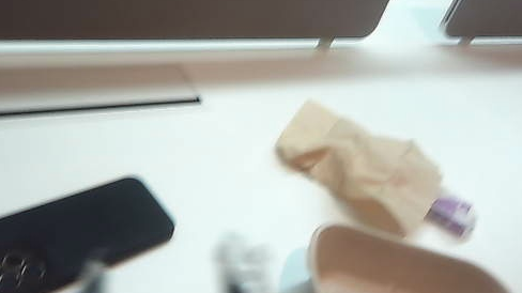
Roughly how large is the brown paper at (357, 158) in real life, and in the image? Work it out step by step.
Actual size ≈ 20.6 cm
Edge pixels: (298, 113), (427, 211)
Size in pixels = √((427 − 298)² + (211 − 113)²) = 162 px
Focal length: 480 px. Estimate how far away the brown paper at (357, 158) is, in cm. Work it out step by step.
Distance from the camera = focal length × actual size ÷ size in pixels = 480 × 20.6 ÷ 162 = 61.0 cm
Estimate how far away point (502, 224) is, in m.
0.585
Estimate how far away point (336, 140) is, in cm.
61.9
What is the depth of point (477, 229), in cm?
56.6
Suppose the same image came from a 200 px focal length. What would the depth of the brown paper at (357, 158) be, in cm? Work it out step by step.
Distance from the camera = focal length × actual size ÷ size in pixels = 200 × 20.6 ÷ 162 = 25.4 cm
